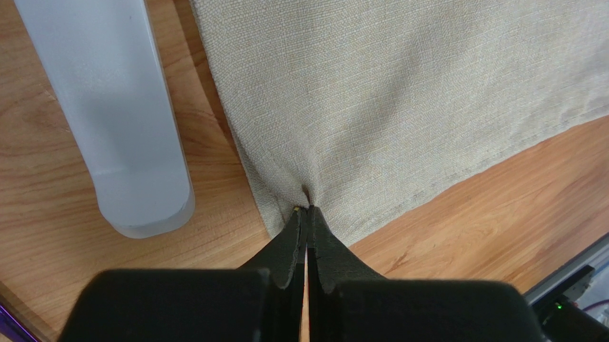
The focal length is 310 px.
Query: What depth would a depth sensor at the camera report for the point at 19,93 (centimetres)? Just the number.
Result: 9.7
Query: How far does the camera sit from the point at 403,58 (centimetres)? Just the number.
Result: 15.6
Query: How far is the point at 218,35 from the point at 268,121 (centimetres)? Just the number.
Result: 4.0
